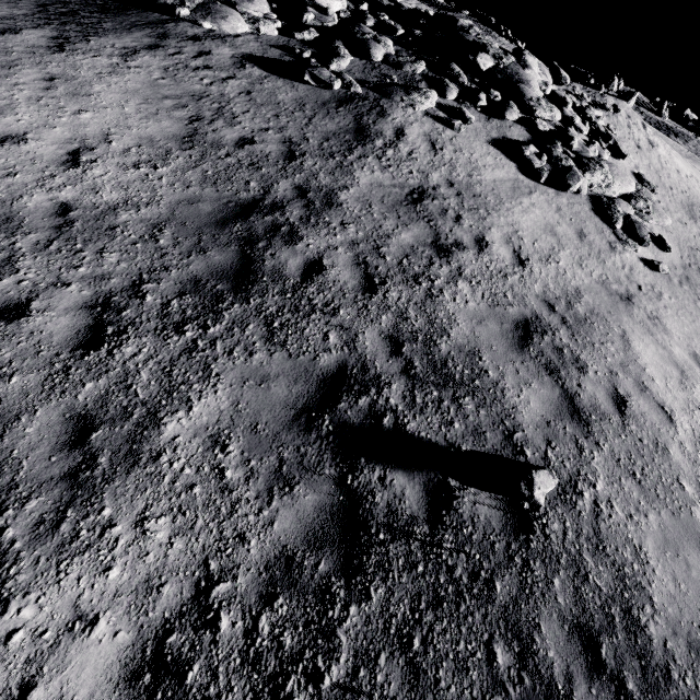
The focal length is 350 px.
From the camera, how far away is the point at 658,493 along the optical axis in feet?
16.6

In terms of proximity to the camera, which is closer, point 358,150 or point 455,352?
point 455,352

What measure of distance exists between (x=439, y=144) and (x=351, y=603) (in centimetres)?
1084

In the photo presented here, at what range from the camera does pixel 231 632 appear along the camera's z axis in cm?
309

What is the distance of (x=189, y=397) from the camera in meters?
4.29

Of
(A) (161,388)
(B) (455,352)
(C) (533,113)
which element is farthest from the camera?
(C) (533,113)

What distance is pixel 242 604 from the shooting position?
3.23 m

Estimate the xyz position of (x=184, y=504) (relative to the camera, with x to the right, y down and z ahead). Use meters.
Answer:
(-1.69, 1.58, 3.56)

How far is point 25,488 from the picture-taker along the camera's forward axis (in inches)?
130

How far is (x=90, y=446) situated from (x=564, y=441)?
20.1 feet

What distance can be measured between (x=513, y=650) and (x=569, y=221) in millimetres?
10485

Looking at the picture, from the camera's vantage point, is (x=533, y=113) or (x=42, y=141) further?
(x=533, y=113)

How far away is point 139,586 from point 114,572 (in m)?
0.25

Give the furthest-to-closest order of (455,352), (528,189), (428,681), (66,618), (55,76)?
(528,189)
(55,76)
(455,352)
(428,681)
(66,618)

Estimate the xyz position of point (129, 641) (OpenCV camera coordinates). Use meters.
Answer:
(-1.79, 2.37, 2.85)

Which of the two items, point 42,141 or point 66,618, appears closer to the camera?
point 66,618

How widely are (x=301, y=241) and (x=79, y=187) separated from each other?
12.8ft

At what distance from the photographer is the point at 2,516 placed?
123 inches

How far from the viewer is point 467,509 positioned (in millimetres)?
4289

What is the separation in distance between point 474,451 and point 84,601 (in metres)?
4.38

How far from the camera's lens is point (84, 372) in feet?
13.7

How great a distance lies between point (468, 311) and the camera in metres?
6.58

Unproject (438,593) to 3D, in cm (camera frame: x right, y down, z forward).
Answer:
(93, 257, 369)
